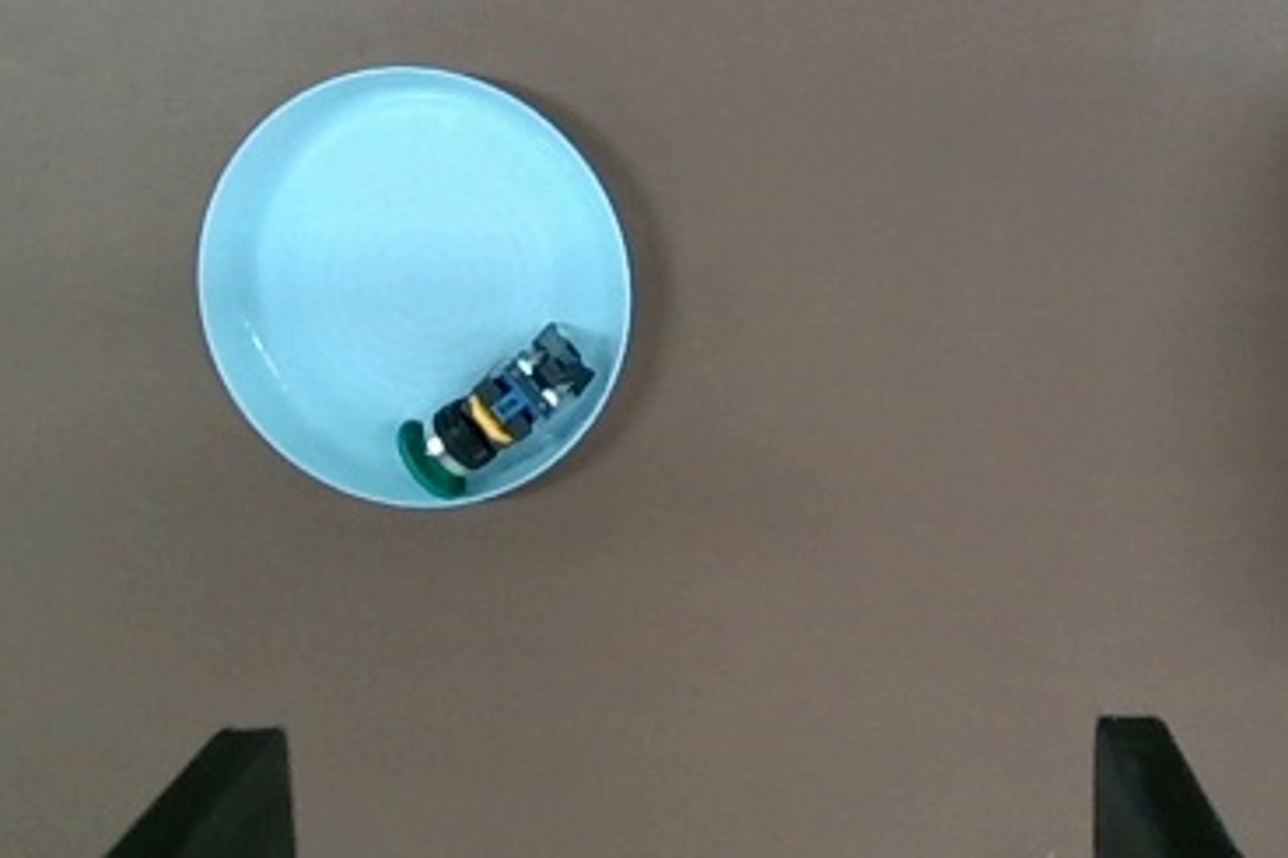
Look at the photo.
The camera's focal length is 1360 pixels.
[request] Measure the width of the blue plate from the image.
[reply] 184 mm, roughly.
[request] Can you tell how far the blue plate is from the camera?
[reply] 574 mm, roughly.
